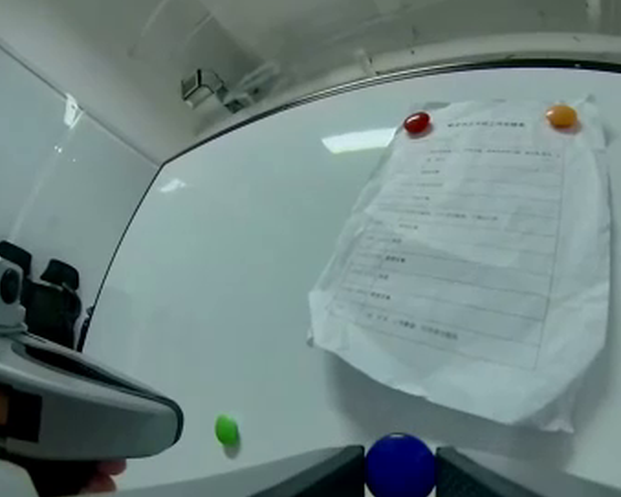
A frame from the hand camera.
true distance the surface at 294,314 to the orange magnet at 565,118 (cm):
30.7
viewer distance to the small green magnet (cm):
22.9
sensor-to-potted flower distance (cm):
not in the image
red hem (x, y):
not in this picture
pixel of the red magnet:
414,125
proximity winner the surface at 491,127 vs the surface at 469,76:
surface at 491,127
